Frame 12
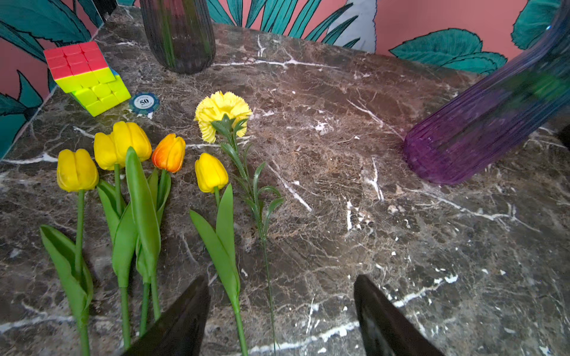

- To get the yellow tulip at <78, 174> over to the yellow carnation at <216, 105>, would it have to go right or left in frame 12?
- Right
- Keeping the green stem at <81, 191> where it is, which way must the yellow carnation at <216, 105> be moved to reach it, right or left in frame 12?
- Left
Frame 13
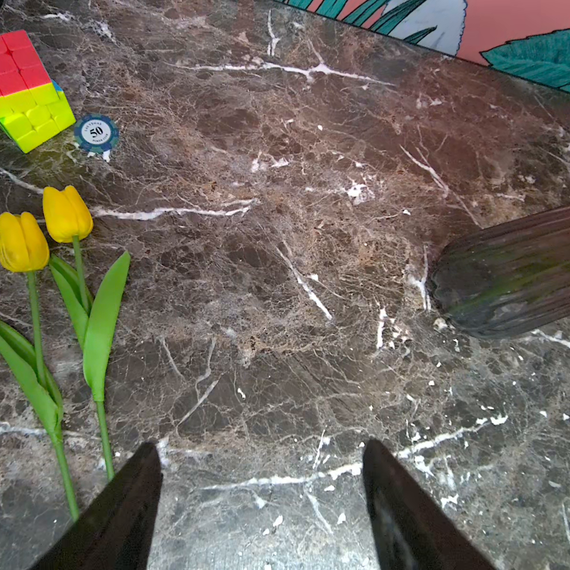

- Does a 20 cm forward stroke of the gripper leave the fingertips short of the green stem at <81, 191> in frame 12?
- No
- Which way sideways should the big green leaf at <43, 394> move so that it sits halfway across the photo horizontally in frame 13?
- Right
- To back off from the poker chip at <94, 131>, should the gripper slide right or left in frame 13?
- Right
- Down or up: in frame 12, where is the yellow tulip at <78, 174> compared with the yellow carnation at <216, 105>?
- Down
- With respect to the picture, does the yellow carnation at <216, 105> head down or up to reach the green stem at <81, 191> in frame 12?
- Down
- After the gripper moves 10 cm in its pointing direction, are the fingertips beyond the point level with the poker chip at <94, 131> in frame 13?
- No
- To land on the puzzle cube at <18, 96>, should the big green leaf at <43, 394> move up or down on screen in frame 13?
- Up
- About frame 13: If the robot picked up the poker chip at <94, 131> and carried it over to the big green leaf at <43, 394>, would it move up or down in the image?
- Down
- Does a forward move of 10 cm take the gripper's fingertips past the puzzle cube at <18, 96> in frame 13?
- No
